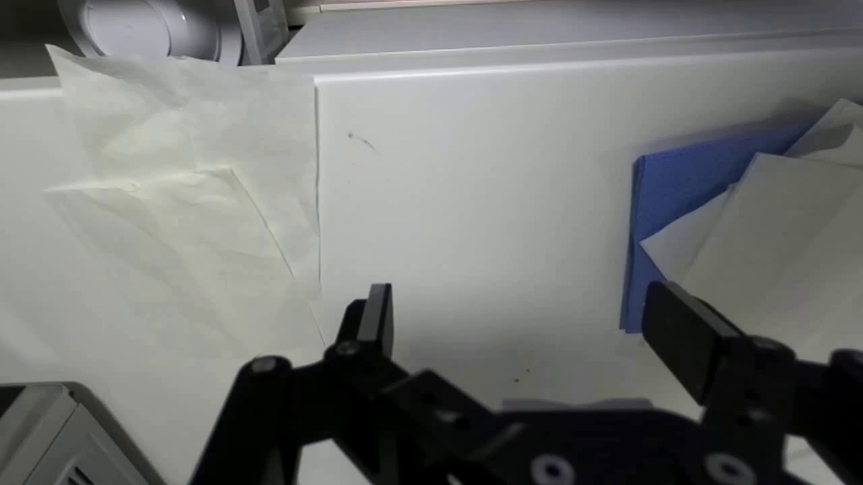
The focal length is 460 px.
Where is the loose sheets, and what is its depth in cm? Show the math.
Location: (195, 223)
Endpoints: (51, 201), (316, 204)
Apparent span = sqrt((316 - 51)**2 + (204 - 201)**2) = 265 px
Real span ~ 19.2 cm
Distance = focal length * real span / apparent span = 460 * 19.2 / 265 = 33.3 cm
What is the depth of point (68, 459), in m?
0.434
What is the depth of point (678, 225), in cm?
34.2
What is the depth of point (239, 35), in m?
0.448
